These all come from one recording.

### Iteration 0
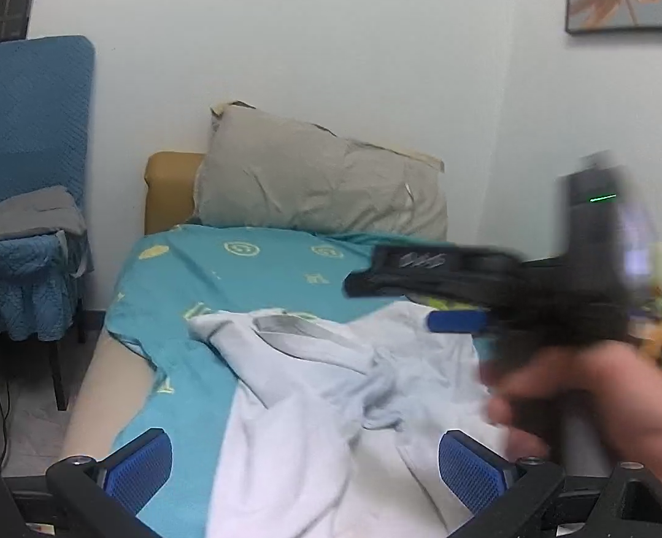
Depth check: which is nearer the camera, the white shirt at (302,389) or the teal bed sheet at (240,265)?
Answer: Should be the white shirt.
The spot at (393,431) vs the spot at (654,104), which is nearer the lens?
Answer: The spot at (393,431) is nearer the lens.
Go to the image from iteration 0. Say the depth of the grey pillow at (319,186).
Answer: Its depth is about 114.5 cm.

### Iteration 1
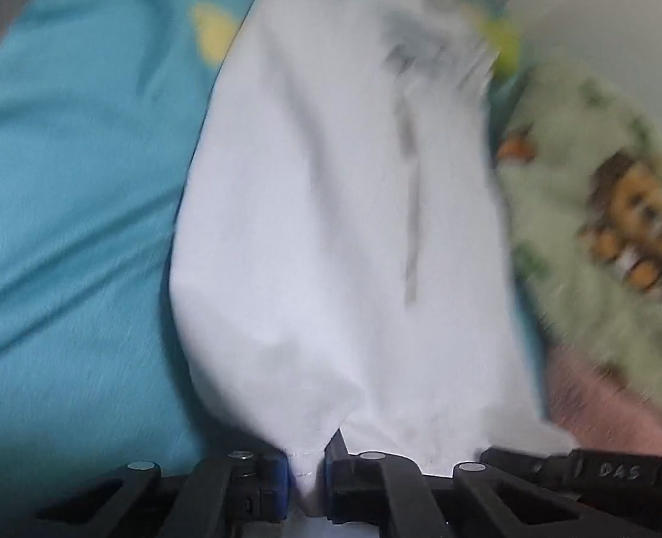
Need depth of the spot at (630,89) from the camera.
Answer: Depth: 101.4 cm.
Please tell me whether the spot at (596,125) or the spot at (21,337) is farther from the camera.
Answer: The spot at (596,125) is deeper.
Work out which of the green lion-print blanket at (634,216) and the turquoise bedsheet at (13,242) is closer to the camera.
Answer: The turquoise bedsheet, it seems.
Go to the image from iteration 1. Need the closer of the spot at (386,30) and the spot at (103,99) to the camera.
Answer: It's the spot at (103,99).
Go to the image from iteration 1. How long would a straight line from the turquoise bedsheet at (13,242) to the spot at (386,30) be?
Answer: It's about 40.0 cm.
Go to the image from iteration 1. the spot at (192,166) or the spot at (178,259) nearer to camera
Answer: Going with the spot at (178,259).
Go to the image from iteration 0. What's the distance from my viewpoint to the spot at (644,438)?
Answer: The depth is 16.9 cm.
